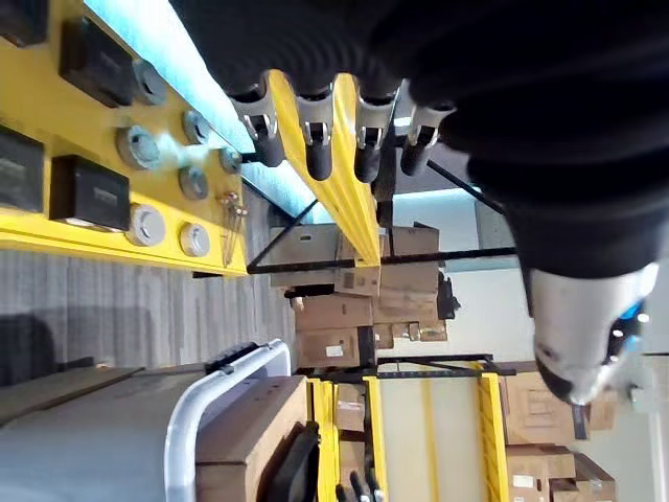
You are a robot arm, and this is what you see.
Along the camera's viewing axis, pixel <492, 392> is 182.1 cm out.
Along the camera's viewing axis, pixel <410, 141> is 16.2 cm out.
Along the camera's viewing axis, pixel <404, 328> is 205.5 cm out.
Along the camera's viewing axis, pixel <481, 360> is 209.3 cm out.
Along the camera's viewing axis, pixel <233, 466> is 36.4 cm out.
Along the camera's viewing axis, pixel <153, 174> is 72.4 cm out.
